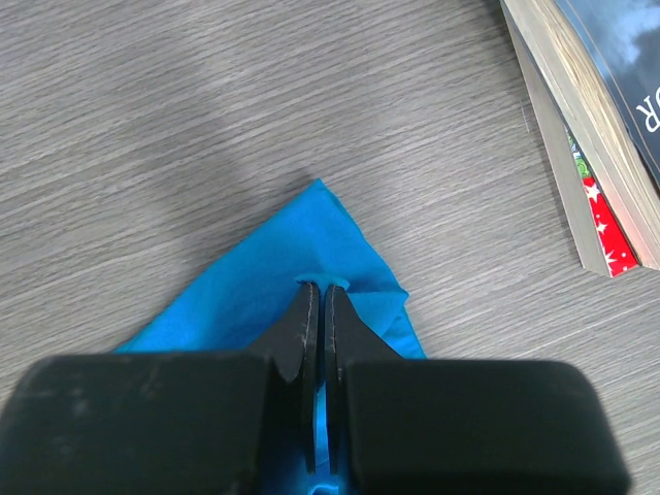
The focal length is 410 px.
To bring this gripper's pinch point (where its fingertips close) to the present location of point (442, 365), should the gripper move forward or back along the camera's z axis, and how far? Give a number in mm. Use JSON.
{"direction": "back", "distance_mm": 115}

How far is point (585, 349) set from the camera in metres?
0.223

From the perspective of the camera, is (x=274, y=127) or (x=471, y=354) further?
(x=471, y=354)

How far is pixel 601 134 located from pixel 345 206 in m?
0.112

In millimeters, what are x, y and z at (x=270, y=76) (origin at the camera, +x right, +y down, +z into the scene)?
(-28, -78, 184)

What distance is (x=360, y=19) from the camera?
0.183 meters

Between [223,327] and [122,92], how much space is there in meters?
0.117

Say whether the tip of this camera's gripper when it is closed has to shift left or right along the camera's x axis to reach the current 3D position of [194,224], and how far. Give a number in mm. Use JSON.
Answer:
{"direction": "left", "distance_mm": 62}

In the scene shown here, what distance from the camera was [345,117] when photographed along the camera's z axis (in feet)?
0.624

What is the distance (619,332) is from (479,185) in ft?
0.391

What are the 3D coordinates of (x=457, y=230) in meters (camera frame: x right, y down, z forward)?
(0.064, -0.008, 0.205)

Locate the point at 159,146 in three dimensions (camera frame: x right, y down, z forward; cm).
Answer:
(-7.9, -4.6, 18.5)

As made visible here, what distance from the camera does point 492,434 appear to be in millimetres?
31

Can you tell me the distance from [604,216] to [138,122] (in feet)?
0.723

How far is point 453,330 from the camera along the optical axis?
21.3 cm

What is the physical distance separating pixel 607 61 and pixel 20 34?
0.792 ft

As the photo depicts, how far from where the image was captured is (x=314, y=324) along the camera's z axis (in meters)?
0.104

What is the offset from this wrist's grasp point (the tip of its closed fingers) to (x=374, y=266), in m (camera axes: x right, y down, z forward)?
(0.024, -0.009, 0.046)

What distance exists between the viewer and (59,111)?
17.8 centimetres

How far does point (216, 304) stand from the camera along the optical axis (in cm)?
19.4

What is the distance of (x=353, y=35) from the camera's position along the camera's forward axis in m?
0.184

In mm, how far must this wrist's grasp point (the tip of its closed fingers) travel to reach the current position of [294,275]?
47

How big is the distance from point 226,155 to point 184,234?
0.043m

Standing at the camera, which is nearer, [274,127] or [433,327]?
[274,127]

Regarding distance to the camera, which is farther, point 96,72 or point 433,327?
point 433,327
